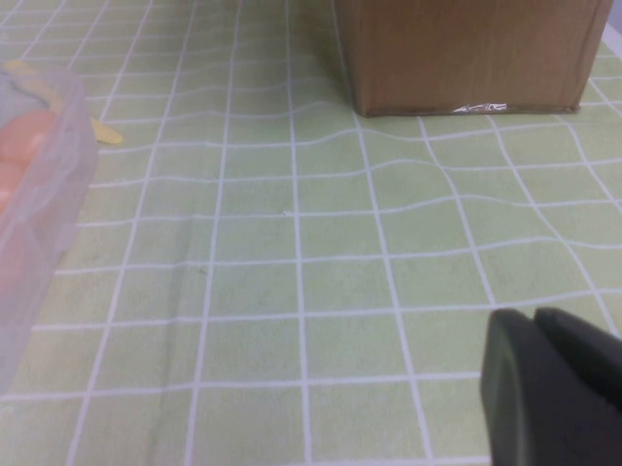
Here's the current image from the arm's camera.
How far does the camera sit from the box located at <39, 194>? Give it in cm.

30.9

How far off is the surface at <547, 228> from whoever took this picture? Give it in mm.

330

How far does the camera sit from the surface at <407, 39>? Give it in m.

0.394

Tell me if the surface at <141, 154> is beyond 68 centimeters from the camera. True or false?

False

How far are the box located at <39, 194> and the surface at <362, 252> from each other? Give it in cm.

17.4

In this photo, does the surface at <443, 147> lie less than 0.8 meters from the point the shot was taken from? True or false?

True

